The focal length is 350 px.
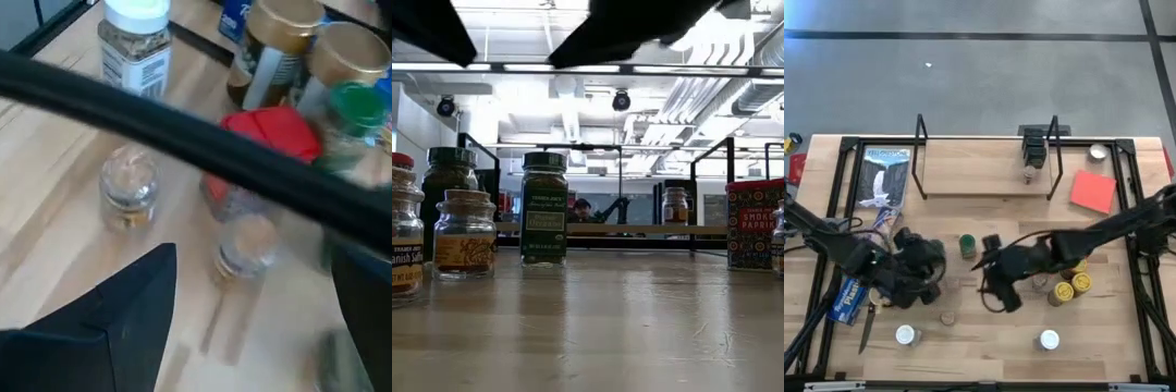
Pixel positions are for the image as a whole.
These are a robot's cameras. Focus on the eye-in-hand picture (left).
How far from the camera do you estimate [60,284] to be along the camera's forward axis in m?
0.24

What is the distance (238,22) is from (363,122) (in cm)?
23.5

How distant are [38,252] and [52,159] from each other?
80mm

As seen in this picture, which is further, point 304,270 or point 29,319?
point 304,270

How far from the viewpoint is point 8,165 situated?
284 millimetres

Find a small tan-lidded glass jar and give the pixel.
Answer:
(244, 245)

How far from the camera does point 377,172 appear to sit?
35.2 centimetres

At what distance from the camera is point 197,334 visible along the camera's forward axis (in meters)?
0.24

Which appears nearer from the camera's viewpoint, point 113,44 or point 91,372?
point 91,372

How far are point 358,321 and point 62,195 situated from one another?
0.24 m

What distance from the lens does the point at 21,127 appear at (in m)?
0.30

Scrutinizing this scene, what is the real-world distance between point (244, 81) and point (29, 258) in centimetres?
22.6

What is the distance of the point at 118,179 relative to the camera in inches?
9.01

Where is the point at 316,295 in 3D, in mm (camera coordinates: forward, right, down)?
(270, 95, 79)

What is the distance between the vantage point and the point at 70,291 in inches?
9.57

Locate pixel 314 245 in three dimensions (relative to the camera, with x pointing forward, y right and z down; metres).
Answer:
(0.293, 0.101, 0.042)

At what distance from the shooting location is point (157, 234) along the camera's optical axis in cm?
27.5

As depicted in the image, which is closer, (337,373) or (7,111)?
(337,373)

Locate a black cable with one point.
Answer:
[196, 125]

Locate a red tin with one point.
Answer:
[271, 143]
